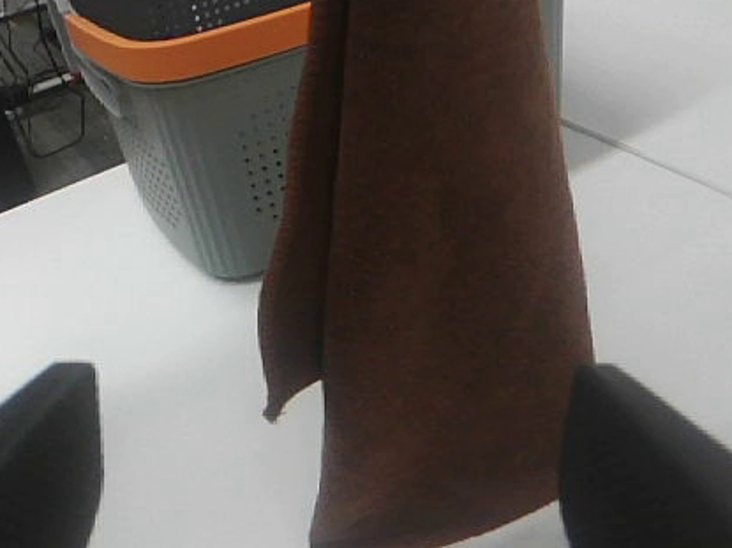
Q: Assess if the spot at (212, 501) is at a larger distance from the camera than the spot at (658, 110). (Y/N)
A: N
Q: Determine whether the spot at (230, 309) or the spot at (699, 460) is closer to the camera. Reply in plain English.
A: Pretty sure it's the spot at (699, 460).
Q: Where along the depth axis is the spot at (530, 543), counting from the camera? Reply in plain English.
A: 33.5cm, roughly.
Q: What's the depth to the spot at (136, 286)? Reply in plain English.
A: About 50.3cm from the camera.
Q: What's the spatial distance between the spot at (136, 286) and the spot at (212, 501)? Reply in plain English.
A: I'd say 16.5cm.
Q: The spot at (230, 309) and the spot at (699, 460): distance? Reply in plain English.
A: I get 39.4cm.
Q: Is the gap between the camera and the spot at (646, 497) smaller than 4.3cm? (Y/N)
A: N
